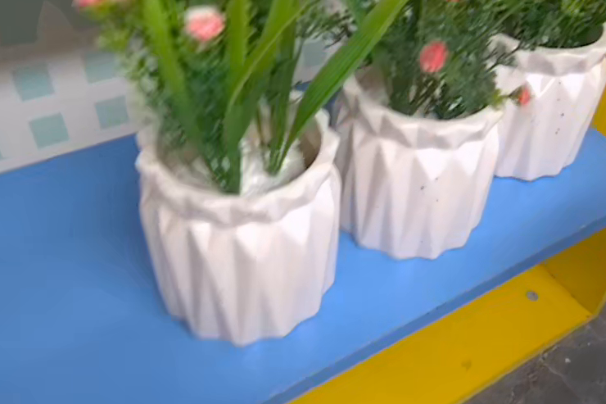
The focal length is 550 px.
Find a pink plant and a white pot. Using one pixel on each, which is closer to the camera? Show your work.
Pink plant: pixel (202, 20), depth ≈ 15.9 cm
White pot: pixel (240, 252), depth ≈ 21.7 cm
Depths: 15.9 < 21.7
Answer: pink plant
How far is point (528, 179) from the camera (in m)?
0.340
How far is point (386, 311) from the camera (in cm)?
27.1
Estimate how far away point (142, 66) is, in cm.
18.4
